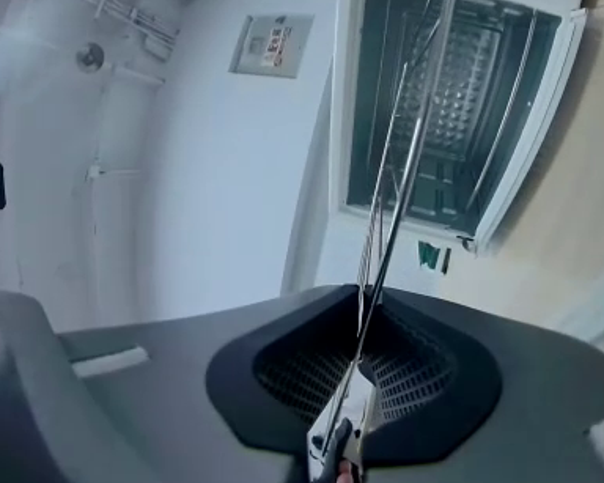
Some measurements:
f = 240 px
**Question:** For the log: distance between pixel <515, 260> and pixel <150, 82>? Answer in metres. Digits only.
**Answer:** 2.485

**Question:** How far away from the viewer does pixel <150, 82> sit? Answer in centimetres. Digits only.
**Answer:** 164.7

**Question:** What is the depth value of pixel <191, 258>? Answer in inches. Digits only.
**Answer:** 74.8

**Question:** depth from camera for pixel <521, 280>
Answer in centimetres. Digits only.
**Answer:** 20.7

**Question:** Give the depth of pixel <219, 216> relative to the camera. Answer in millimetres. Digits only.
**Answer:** 1654

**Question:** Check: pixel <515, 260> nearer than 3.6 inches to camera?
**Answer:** No

